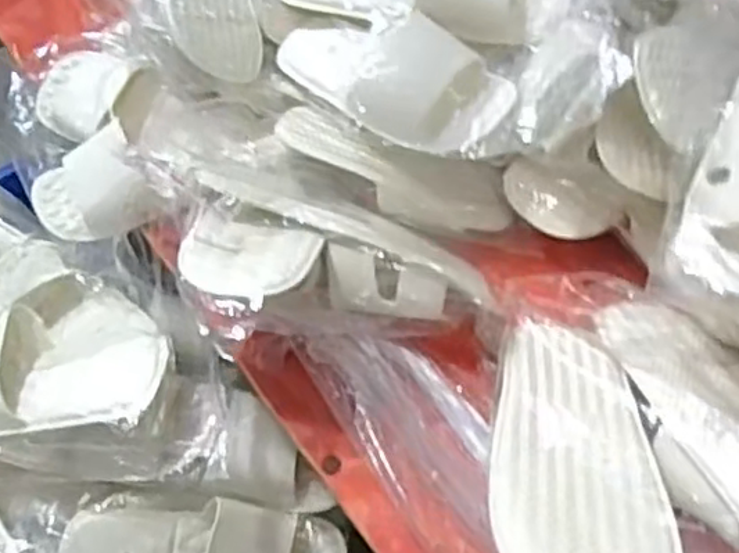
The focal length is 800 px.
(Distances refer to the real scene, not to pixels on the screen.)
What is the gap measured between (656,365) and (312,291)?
260mm

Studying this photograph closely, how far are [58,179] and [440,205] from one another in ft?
1.25

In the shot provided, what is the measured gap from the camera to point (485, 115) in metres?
0.67

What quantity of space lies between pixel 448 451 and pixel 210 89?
0.42m

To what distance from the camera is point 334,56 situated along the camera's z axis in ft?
2.47

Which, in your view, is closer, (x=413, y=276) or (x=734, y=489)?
(x=734, y=489)

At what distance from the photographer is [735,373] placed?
2.001ft

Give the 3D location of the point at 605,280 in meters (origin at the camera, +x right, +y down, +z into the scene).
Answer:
(0.197, 0.003, 0.692)

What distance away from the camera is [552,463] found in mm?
535

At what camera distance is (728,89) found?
63.6 cm

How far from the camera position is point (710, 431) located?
53.6 cm

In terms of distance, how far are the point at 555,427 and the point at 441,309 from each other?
12.7 cm

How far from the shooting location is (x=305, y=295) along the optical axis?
0.62m

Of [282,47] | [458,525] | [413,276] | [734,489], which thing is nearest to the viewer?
[734,489]

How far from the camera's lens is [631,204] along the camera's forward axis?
68.1 centimetres

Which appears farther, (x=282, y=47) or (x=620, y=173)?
(x=282, y=47)

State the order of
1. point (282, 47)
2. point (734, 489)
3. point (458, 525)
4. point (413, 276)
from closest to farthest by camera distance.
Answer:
point (734, 489) → point (458, 525) → point (413, 276) → point (282, 47)

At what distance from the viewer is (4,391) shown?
2.180ft

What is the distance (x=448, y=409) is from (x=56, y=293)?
432 millimetres

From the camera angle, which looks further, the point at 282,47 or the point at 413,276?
the point at 282,47

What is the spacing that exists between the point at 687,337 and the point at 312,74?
399 mm

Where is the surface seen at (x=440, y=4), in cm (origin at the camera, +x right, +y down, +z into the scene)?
(6.1, -23.6, 69.7)

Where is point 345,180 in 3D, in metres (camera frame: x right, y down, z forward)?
(-0.021, -0.084, 0.703)
